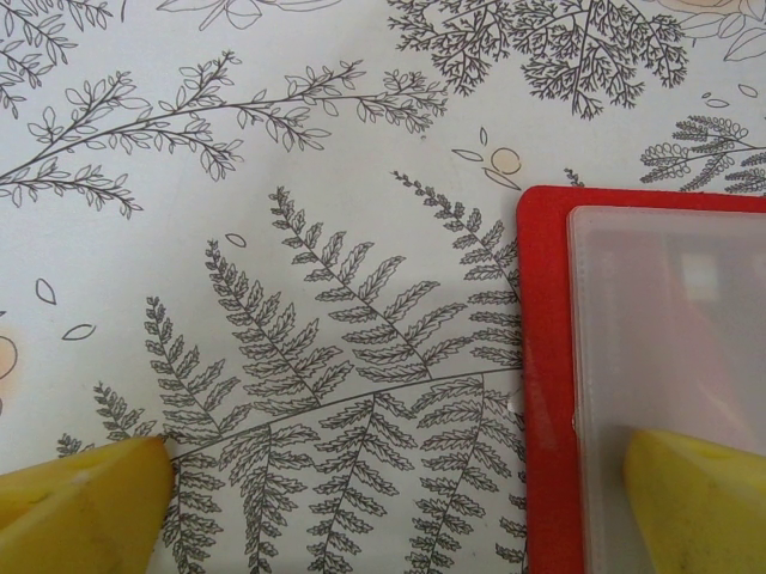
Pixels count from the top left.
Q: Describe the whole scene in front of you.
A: You are looking down at a white surface covered in dark line drawings of ferns, leafy branches and scattered leaves. On the right is a flat red object with rounded corners and a translucent plastic layer on top. Your two yellow gripper fingertips reach in at the lower left and lower right.
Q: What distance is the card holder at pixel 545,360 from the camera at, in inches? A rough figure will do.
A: 4
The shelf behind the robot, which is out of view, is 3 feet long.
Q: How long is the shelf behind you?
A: The shelf behind me is 3 feet long.
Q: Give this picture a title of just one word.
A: Ferns
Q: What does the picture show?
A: A flat red object with a translucent plastic layer on top lies on a white surface printed with plant drawings, between your yellow gripper fingers.
